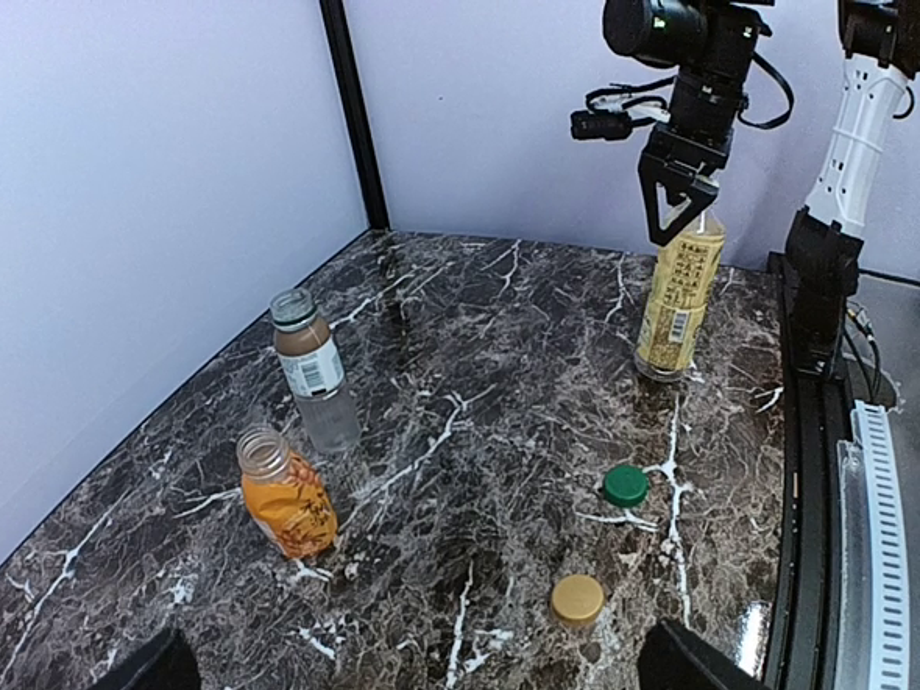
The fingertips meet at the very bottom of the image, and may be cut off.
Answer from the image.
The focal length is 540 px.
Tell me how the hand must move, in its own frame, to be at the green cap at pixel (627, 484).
18.2 centimeters right; 16.9 centimeters down; 28.8 centimeters forward
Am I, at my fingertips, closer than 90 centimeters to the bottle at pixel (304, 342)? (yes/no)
yes
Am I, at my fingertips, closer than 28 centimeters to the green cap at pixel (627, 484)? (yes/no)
no
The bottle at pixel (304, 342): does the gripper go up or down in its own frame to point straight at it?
down
